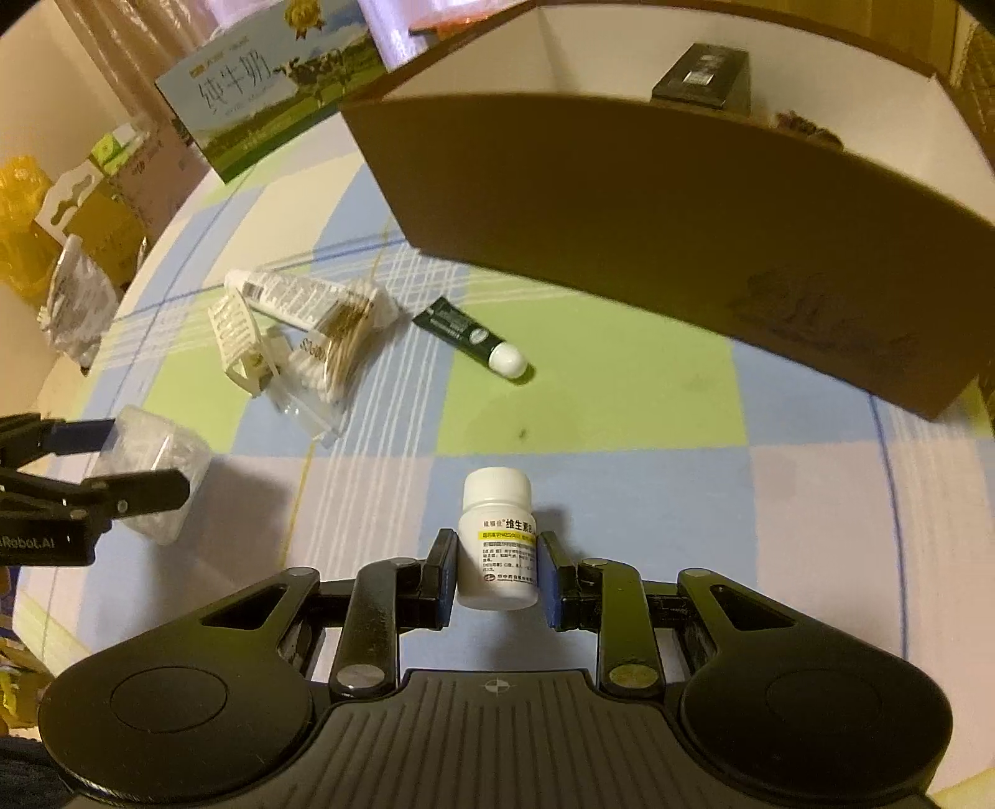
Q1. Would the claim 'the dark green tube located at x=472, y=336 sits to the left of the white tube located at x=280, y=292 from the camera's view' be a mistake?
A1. Yes.

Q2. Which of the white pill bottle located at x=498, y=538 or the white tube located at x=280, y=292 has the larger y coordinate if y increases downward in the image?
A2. The white pill bottle.

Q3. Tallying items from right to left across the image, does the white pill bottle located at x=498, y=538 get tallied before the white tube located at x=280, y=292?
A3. Yes.

